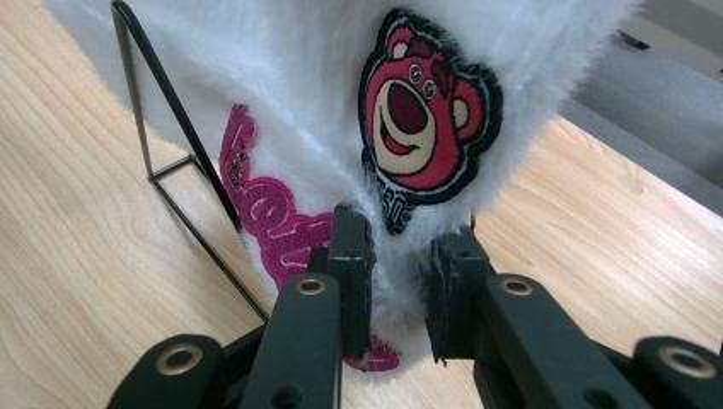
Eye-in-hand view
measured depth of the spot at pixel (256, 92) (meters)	0.111
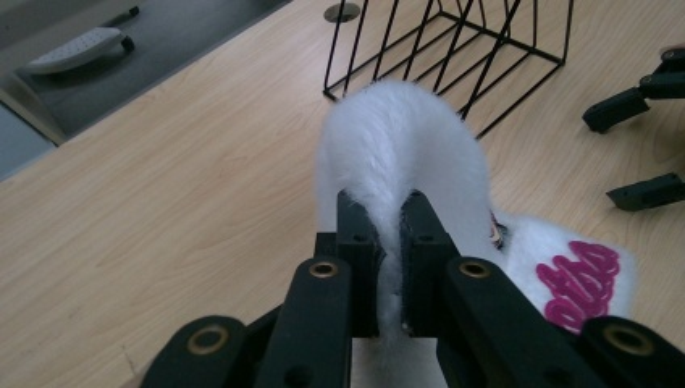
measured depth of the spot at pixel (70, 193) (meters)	0.351
